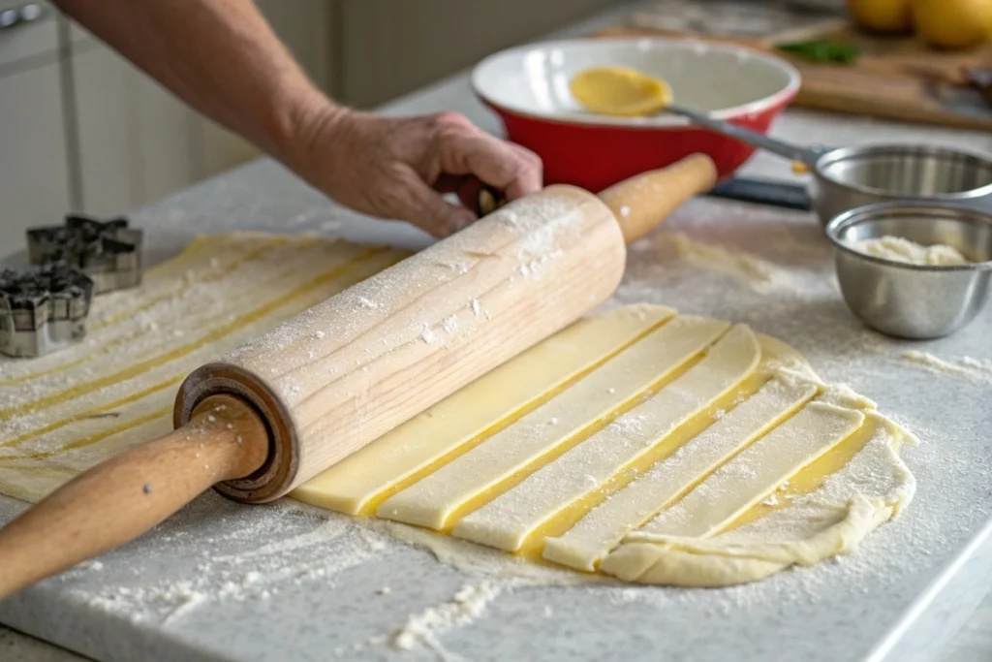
Measured from the camera, the rolling pin end cap at (264, 410) is 87.7 cm away.
The metal cookie cutter at (91, 250) appears at a camera distance of 110.3 cm.
A straight line from the rolling pin end cap at (264, 410) to pixel (283, 288) would be 24.9 cm long.
The distance of pixel (584, 544) from the metal cookie cutter at (91, 250) is about 39.7 cm.
Pixel (283, 288) and pixel (752, 503) differ in depth, and the closer of them is pixel (752, 503).
